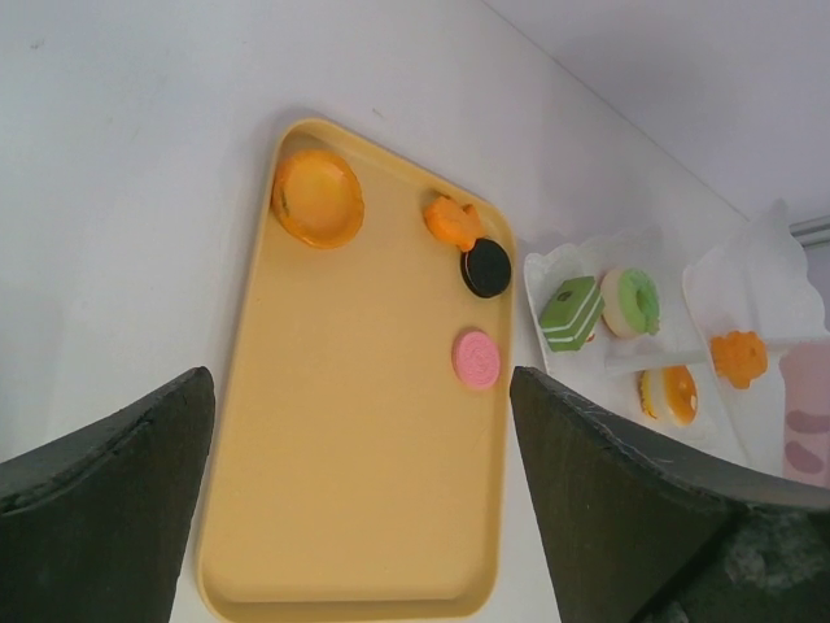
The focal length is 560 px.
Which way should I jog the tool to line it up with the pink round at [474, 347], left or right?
Right.

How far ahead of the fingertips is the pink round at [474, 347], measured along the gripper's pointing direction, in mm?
Approximately 171 millimetres.

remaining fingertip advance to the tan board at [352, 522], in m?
Approximately 0.040 metres.

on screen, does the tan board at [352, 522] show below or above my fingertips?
Below.

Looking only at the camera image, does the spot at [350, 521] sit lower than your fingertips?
Yes.

